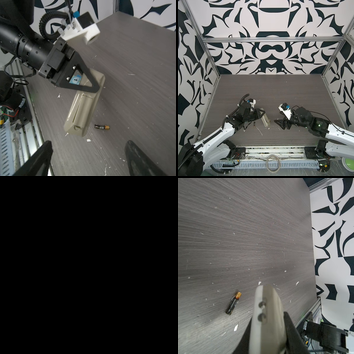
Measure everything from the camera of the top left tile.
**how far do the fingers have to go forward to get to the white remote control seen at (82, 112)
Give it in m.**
0.093m ahead.

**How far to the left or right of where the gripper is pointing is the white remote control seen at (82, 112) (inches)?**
That's 0.4in left.

